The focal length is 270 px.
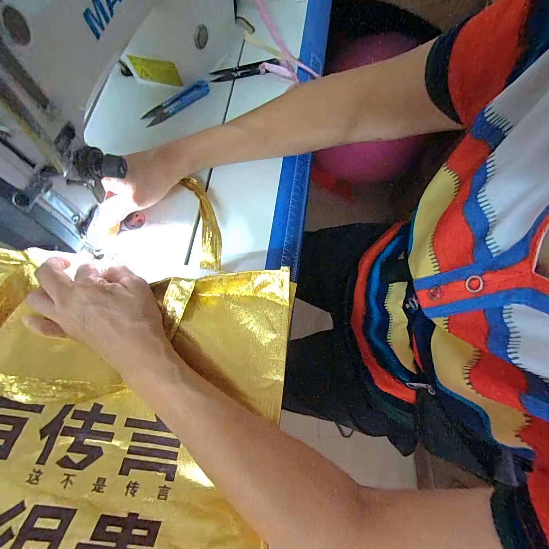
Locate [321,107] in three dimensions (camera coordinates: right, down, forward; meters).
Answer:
(0.051, -0.181, 0.296)

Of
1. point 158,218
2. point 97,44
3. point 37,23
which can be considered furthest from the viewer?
point 158,218

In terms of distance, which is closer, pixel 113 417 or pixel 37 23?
pixel 37 23

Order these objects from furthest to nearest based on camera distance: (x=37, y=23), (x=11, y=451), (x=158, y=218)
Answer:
(x=158, y=218), (x=11, y=451), (x=37, y=23)

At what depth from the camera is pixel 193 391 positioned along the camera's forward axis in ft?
0.720

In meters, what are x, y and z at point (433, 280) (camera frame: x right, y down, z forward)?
(0.157, 0.006, 0.269)

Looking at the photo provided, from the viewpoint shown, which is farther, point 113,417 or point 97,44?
point 113,417

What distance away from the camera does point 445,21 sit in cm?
64.1

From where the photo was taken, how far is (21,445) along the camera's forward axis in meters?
0.229

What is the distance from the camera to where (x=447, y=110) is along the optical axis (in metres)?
0.253

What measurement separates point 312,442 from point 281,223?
648 mm

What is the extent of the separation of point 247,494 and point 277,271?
17.7cm

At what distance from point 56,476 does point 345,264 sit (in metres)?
0.469

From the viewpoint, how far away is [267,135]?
0.306m

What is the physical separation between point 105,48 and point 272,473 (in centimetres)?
32.2

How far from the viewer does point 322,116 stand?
0.979ft

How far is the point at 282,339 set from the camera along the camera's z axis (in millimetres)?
270

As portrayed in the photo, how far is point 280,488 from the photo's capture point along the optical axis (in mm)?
185

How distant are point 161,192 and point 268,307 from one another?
170 millimetres

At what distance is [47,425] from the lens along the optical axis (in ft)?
0.779

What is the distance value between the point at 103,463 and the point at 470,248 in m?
0.362

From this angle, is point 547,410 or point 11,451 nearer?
point 547,410

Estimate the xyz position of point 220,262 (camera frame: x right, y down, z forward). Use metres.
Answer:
(-0.061, -0.013, 0.308)
